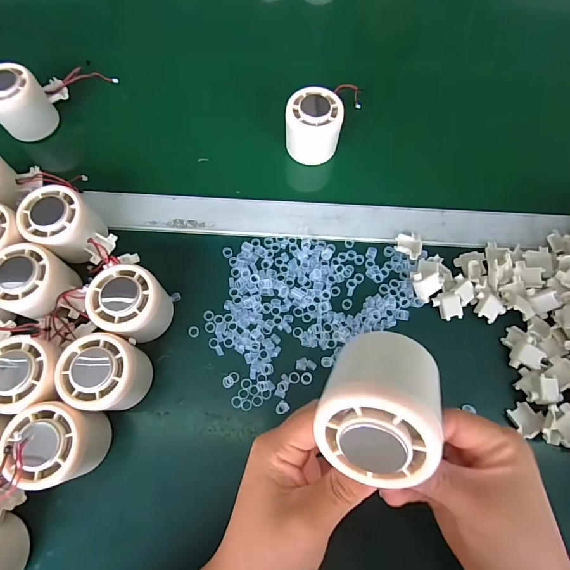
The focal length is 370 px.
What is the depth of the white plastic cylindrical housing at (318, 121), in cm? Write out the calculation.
Endpoints: (314, 86), (314, 165)
Real size ~ 8.2 cm
Apparent size = 165 - 86 = 79 px
Distance from the camera = focal length * real size / apparent size = 370 * 8.2 / 79 = 38.4 cm
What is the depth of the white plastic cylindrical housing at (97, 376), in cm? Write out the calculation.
Endpoints: (54, 373), (153, 373)
Real size ~ 7.9 cm
Apparent size = 153 - 54 = 99 px
Distance from the camera = focal length * real size / apparent size = 370 * 7.9 / 99 = 29.5 cm
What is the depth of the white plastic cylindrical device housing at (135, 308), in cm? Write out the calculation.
Endpoints: (85, 303), (173, 304)
Real size ~ 7.4 cm
Apparent size = sqrt((173 - 85)**2 + (304 - 303)**2) = 88 px
Distance from the camera = focal length * real size / apparent size = 370 * 7.4 / 88 = 31.1 cm
